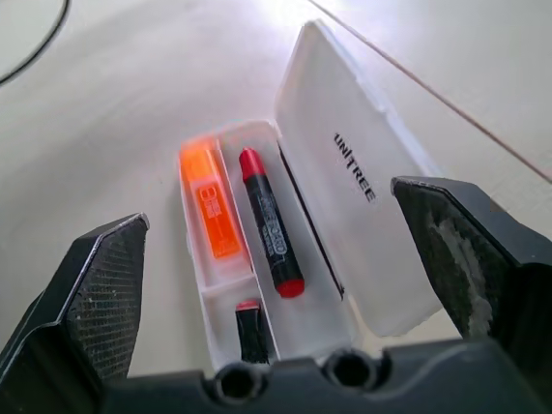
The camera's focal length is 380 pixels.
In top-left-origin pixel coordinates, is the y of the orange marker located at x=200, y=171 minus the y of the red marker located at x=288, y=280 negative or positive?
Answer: negative
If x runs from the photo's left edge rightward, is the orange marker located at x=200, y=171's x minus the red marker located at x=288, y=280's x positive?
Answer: no
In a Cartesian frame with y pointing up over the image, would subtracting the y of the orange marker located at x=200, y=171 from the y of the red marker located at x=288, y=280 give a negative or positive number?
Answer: negative
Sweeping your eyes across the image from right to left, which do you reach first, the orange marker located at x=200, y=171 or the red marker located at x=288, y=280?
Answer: the red marker
